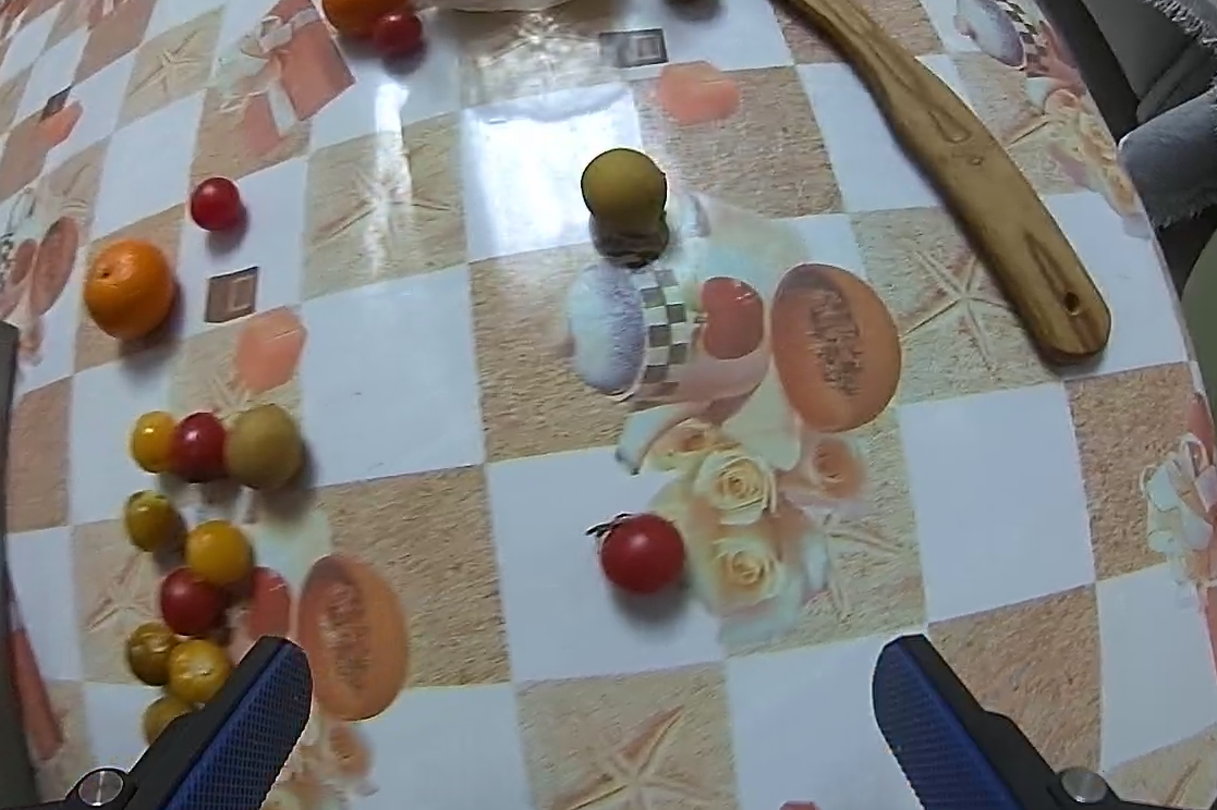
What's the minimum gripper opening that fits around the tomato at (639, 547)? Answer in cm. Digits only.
2.2
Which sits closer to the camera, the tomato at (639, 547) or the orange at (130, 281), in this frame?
tomato
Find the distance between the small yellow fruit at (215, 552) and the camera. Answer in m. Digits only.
0.191
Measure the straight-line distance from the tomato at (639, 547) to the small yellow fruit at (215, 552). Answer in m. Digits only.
0.135
